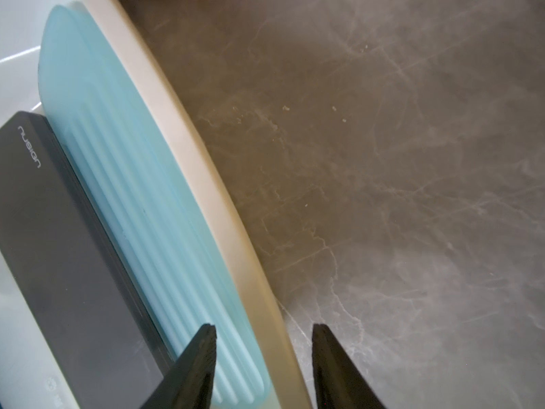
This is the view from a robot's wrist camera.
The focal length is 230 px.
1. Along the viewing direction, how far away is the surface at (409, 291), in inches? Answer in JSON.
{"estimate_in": 5.6}
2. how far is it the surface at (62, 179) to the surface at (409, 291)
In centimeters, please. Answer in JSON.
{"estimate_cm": 22.8}
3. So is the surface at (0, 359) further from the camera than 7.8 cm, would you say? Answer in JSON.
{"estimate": true}
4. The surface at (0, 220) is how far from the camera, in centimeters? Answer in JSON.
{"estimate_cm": 14.8}
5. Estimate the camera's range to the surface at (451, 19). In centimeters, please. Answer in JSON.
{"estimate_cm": 13.3}
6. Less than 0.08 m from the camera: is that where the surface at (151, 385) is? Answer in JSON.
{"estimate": false}
